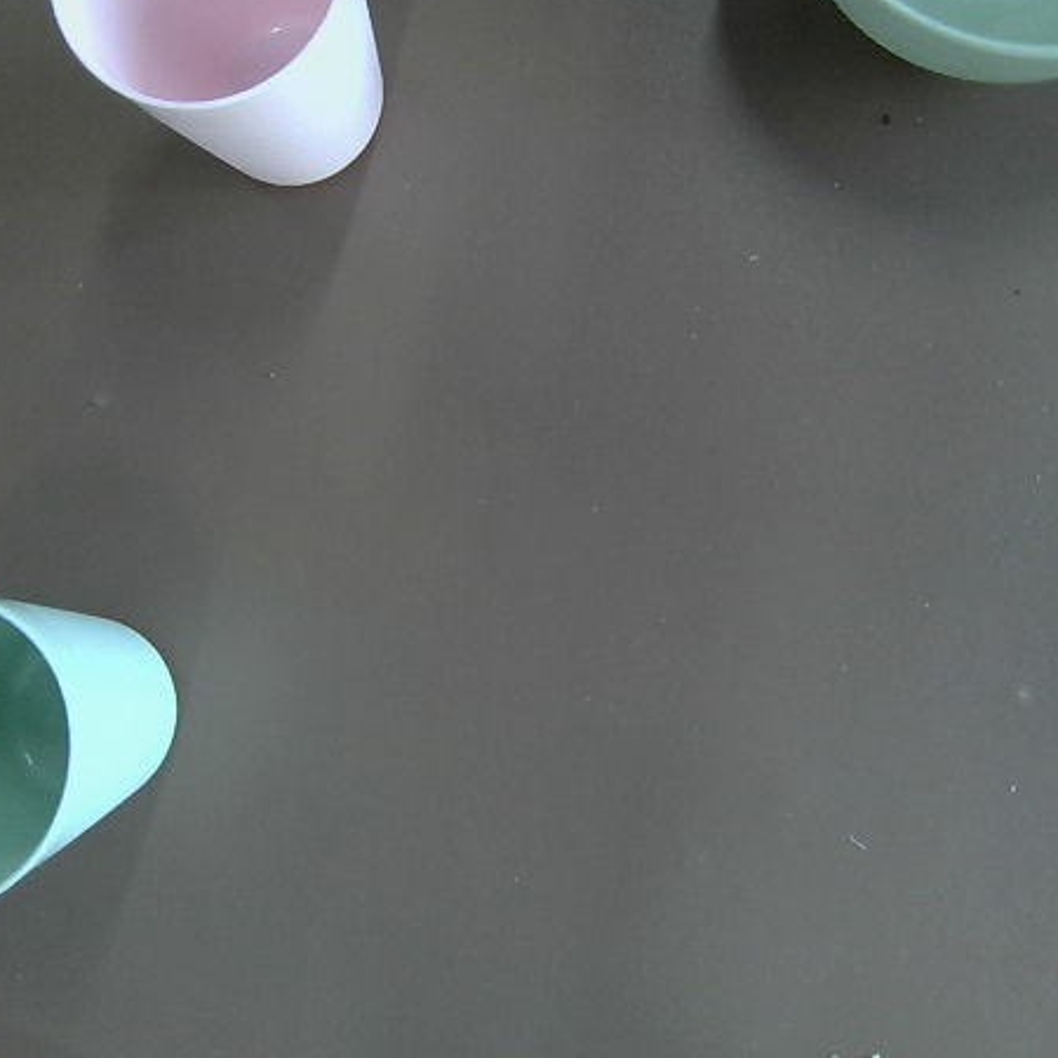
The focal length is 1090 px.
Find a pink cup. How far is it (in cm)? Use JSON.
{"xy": [233, 34], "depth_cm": 34.0}
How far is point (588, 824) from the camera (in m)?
0.32
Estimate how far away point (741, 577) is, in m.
0.32
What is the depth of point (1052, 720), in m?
0.31
